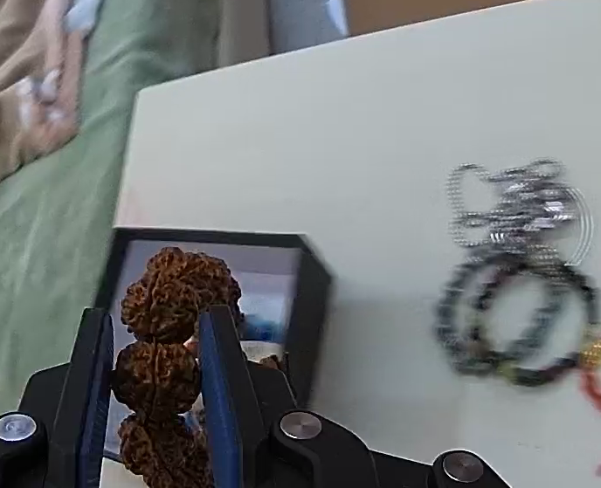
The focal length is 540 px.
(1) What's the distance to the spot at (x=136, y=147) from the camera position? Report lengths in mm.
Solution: approx. 368 mm
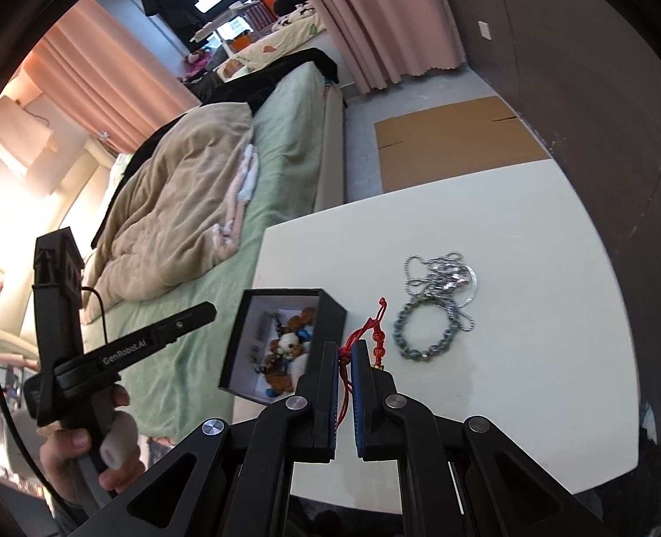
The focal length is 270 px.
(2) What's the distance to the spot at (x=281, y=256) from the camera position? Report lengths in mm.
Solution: approx. 384 mm
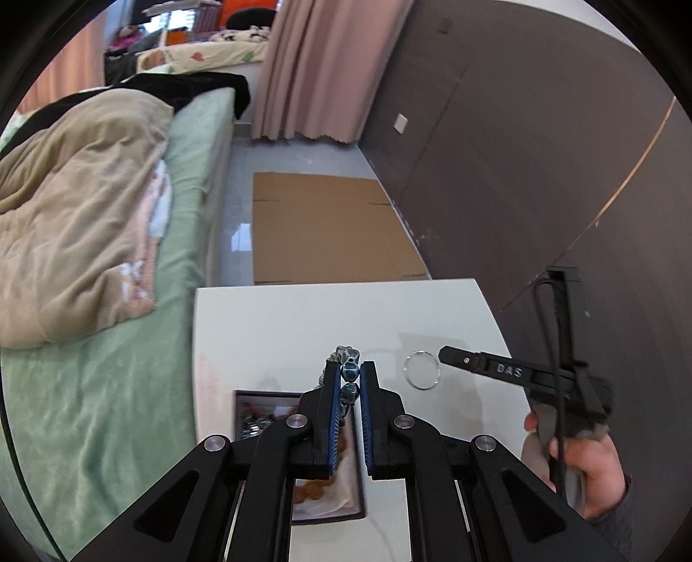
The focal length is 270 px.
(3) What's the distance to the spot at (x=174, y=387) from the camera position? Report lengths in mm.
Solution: approx. 234 mm
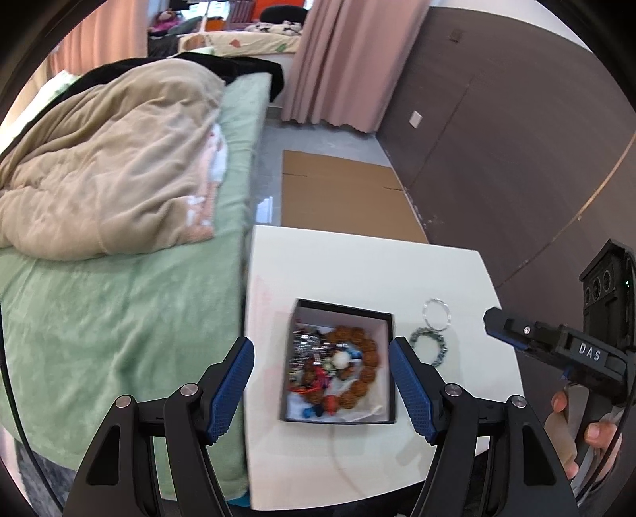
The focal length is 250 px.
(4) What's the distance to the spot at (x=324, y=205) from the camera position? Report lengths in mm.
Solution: approx. 1071 mm
